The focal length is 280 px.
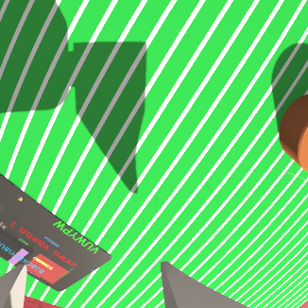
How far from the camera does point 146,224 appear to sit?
156 millimetres

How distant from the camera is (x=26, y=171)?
13.1 cm

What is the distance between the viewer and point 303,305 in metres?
0.239

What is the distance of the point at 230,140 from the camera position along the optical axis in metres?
0.140

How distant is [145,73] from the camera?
120 millimetres
